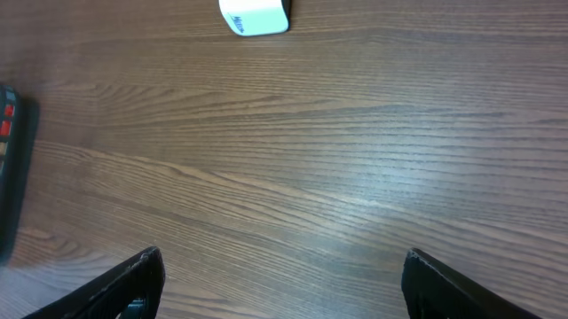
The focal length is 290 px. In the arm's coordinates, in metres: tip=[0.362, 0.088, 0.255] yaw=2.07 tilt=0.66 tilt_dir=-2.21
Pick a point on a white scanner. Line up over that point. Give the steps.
White scanner: at (255, 17)
Going straight down, the gripper lands at: (351, 222)
Offset right in the image ≈ -0.117 m
Offset up in the image ≈ 0.274 m
Image right, in the arm's axes = (cos(yaw), sin(yaw)) = (cos(2.07), sin(2.07)) = (-0.479, 0.878)
Image up, in the arm's axes = (-sin(yaw), cos(yaw)) = (-0.878, -0.479)
Move = offset right · image right + offset up · image up = -0.117 · (-0.479, 0.878) + 0.274 · (-0.878, -0.479) = (-0.185, -0.234) m
Goal = tip + move = (0.362, 0.088) + (-0.185, -0.234) = (0.177, -0.146) m
Length of the move = √((-0.185)² + (-0.234)²) = 0.298 m
Lined up already (within 0.02 m)? 0.298 ≥ 0.02, so no
